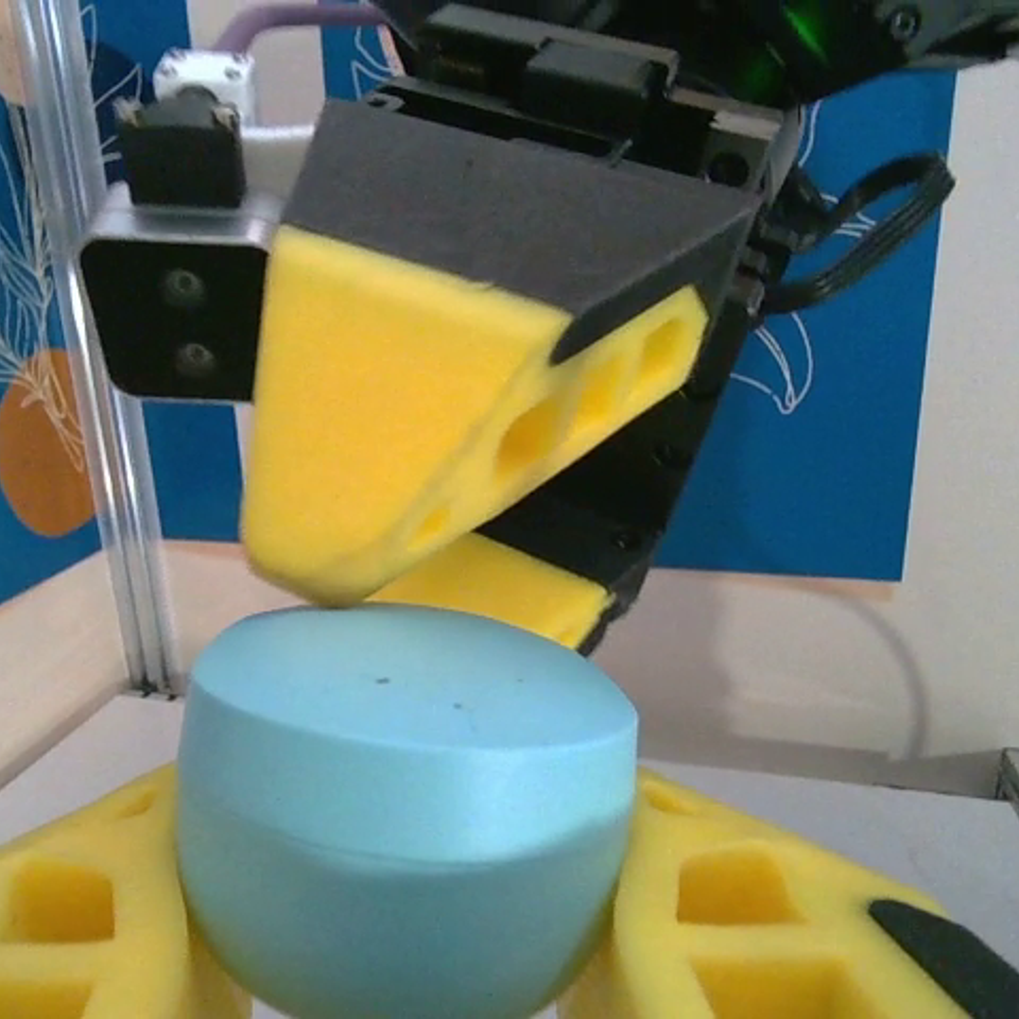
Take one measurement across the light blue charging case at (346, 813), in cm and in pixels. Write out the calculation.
Physical size ≈ 3.9 cm
Opposite edges: (177, 813), (633, 813)
Size in the image = 633 − 177 = 456 px
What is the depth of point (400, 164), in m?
0.102
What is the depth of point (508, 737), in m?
0.065
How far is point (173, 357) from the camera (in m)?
0.180
